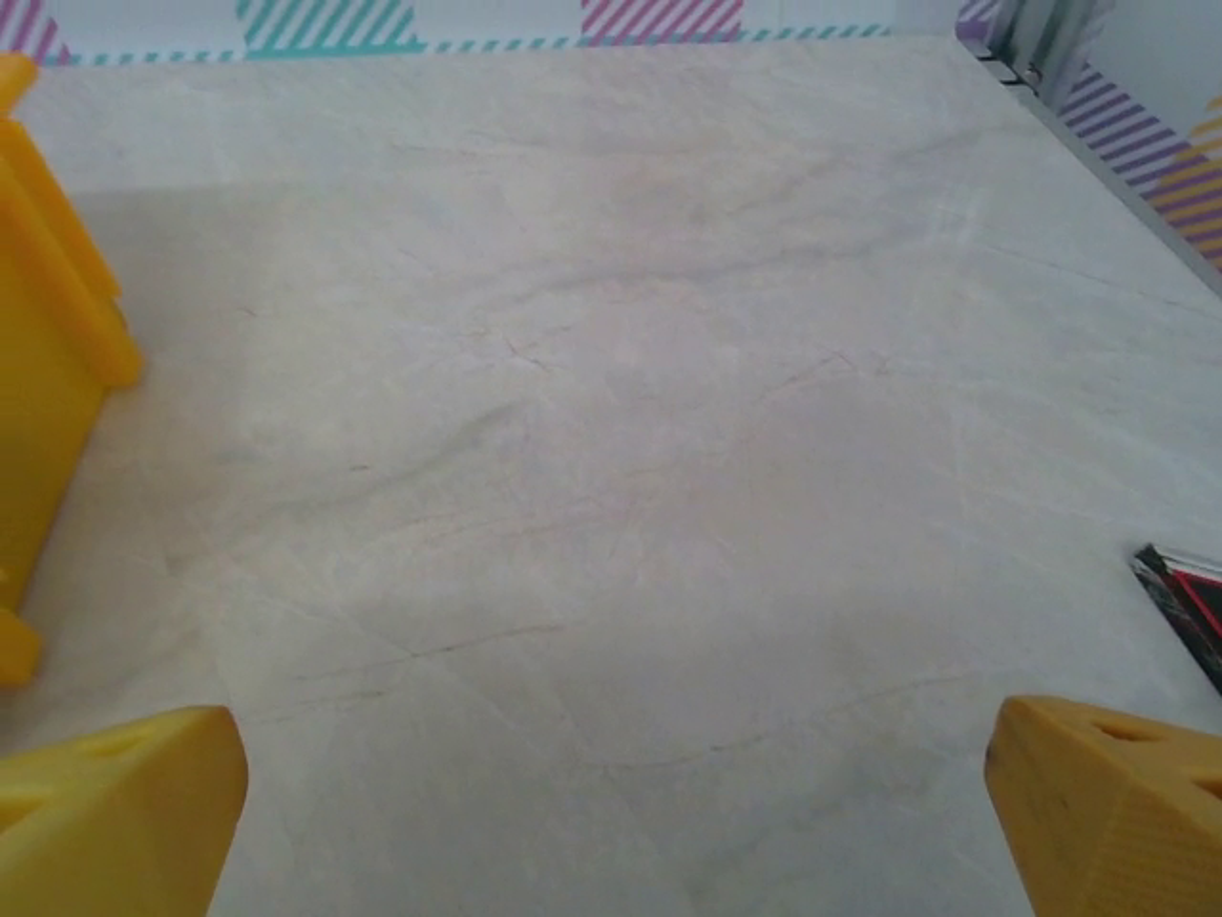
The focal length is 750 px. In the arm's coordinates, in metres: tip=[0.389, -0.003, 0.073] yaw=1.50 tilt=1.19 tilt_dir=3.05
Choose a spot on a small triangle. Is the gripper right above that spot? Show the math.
Small triangle: at (1184, 602)
Where the gripper would land: (605, 870)
Offset right in the picture ≈ 0.136 m
Offset up in the picture ≈ 0.055 m
Picture right, in the arm's axes = (cos(yaw), sin(yaw)) = (cos(1.50), sin(1.50)) = (0.071, 0.997)
Picture up, in the arm's axes = (-sin(yaw), cos(yaw)) = (-0.997, 0.071)
Move = offset right * picture right + offset up * picture up = 0.136 * (0.071, 0.997) + 0.055 * (-0.997, 0.071) = (-0.045, 0.139) m
Target = tip + move = (0.389, -0.003) + (-0.045, 0.139) = (0.344, 0.136) m
Distance to move = sqrt((-0.045)^2 + 0.139^2) = 0.146 m
Lined up (within 0.02 m)? 0.146 >= 0.02, so no
